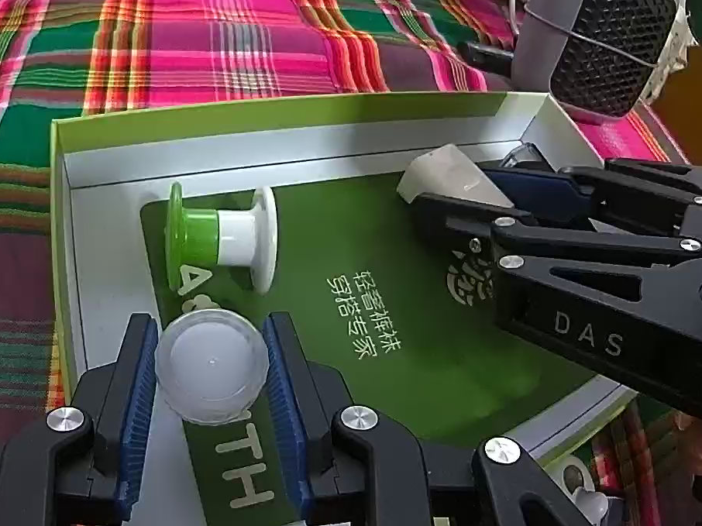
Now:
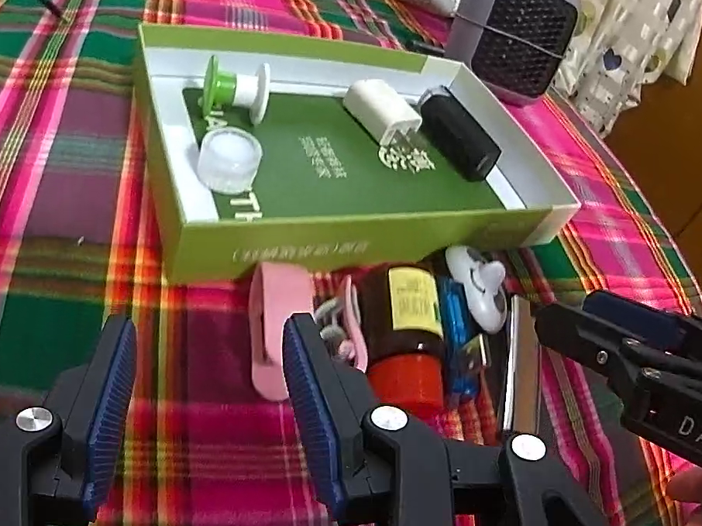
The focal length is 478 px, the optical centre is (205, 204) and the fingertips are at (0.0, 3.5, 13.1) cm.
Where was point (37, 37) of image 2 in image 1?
out of view
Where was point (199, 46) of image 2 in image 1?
[158, 136]
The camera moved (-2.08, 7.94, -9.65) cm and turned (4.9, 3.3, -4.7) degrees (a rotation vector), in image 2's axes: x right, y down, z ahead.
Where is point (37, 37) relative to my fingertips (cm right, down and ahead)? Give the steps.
Same point in image 1: out of view, so can't triangulate
Estimated depth ~ 28.8 cm
Right of the camera ~ -11.1 cm
Down from the camera ~ -11.0 cm
From the fingertips = (right, down, depth) - fingertips = (-11.1, -11.0, 28.8) - (0.0, 3.5, 13.1) = (-11.1, -14.5, 15.7) cm
Between the fingers? no
